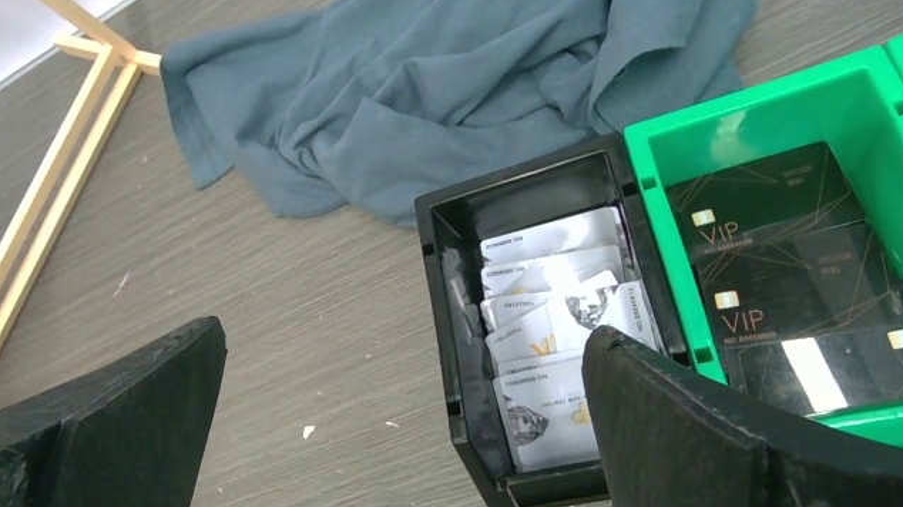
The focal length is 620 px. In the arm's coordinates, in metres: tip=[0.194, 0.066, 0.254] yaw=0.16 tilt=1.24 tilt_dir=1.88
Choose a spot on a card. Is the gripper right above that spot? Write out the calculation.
Card: pixel (778, 197)
Where the gripper would land: (570, 421)
Offset right in the picture ≈ 0.125 m
Offset up in the picture ≈ 0.116 m
Picture right, in the arm's axes = (cos(yaw), sin(yaw)) = (cos(0.16), sin(0.16)) = (0.987, 0.159)
Picture up, in the arm's axes = (-sin(yaw), cos(yaw)) = (-0.159, 0.987)
Move = offset right × picture right + offset up × picture up = 0.125 × (0.987, 0.159) + 0.116 × (-0.159, 0.987) = (0.105, 0.134) m
New position = tip + move = (0.194, 0.066) + (0.105, 0.134) = (0.299, 0.200) m
Distance to move = √(0.105² + 0.134²) = 0.170 m
Lined up (within 0.02 m)? 0.170 ≥ 0.02, so no
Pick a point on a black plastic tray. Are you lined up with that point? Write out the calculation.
Black plastic tray: pixel (577, 180)
Where the gripper would land: (570, 421)
Offset right in the picture ≈ 0.022 m
Offset up in the picture ≈ 0.129 m
Picture right, in the arm's axes = (cos(yaw), sin(yaw)) = (cos(0.16), sin(0.16)) = (0.987, 0.159)
Picture up, in the arm's axes = (-sin(yaw), cos(yaw)) = (-0.159, 0.987)
Move = offset right × picture right + offset up × picture up = 0.022 × (0.987, 0.159) + 0.129 × (-0.159, 0.987) = (0.001, 0.131) m
New position = tip + move = (0.194, 0.066) + (0.001, 0.131) = (0.195, 0.197) m
Distance to move = √(0.001² + 0.131²) = 0.131 m
Lined up (within 0.02 m)? 0.131 ≥ 0.02, so no
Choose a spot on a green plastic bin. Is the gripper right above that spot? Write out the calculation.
Green plastic bin: pixel (841, 101)
Where the gripper would land: (570, 421)
Offset right in the picture ≈ 0.154 m
Offset up in the picture ≈ 0.144 m
Picture right, in the arm's axes = (cos(yaw), sin(yaw)) = (cos(0.16), sin(0.16)) = (0.987, 0.159)
Picture up, in the arm's axes = (-sin(yaw), cos(yaw)) = (-0.159, 0.987)
Move = offset right × picture right + offset up × picture up = 0.154 × (0.987, 0.159) + 0.144 × (-0.159, 0.987) = (0.129, 0.167) m
New position = tip + move = (0.194, 0.066) + (0.129, 0.167) = (0.323, 0.233) m
Distance to move = √(0.129² + 0.167²) = 0.211 m
Lined up (within 0.02 m)? 0.211 ≥ 0.02, so no
